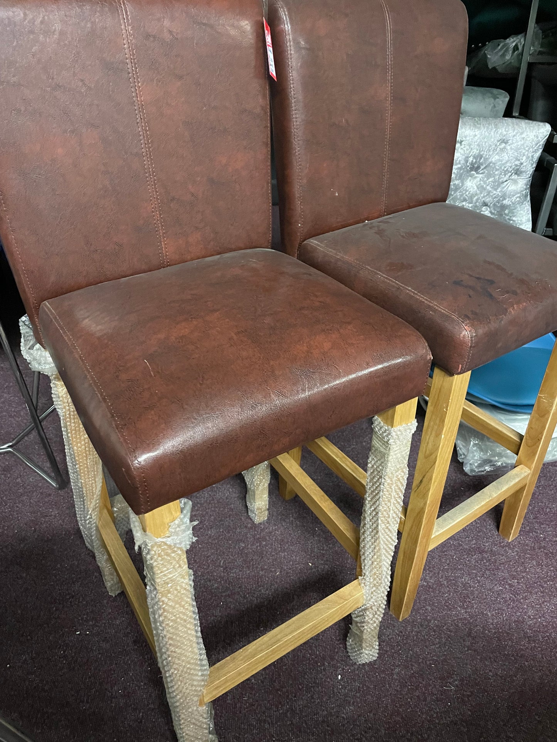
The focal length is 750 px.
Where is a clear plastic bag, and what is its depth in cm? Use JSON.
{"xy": [503, 53], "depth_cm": 213.9}
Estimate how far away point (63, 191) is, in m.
0.99
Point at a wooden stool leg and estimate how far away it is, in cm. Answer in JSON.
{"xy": [379, 524], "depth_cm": 111.3}
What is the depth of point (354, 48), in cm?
112.8
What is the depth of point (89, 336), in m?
0.94
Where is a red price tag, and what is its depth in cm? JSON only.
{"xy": [270, 50], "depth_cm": 107.9}
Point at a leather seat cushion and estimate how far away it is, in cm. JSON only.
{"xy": [223, 368], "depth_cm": 89.3}
